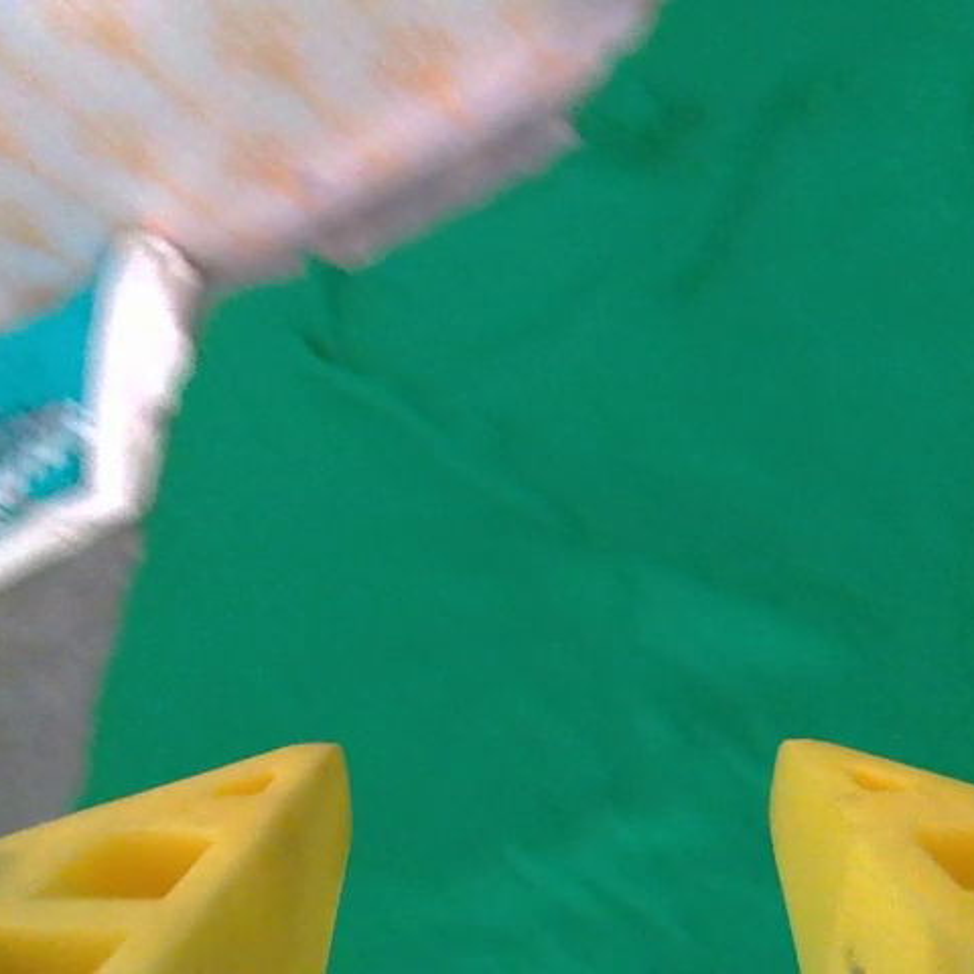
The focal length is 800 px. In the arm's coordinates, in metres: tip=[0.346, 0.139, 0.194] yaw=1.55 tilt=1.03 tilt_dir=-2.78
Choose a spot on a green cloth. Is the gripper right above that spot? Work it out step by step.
Green cloth: pixel (780, 425)
Where the gripper would land: (888, 836)
Error right in the image ≈ -0.014 m
Error up in the image ≈ 0.142 m
Image right, in the arm's axes = (cos(yaw), sin(yaw)) = (cos(1.55), sin(1.55)) = (0.021, 1.000)
Image up, in the arm's axes = (-sin(yaw), cos(yaw)) = (-1.000, 0.021)
Move = error right × image right + error up × image up = -0.014 × (0.021, 1.000) + 0.142 × (-1.000, 0.021) = (-0.142, -0.011) m
Goal = tip + move = (0.346, 0.139) + (-0.142, -0.011) = (0.204, 0.128) m
Distance to move = √((-0.142)² + (-0.011)²) = 0.142 m
Lined up (within 0.02 m)? 0.142 ≥ 0.02, so no
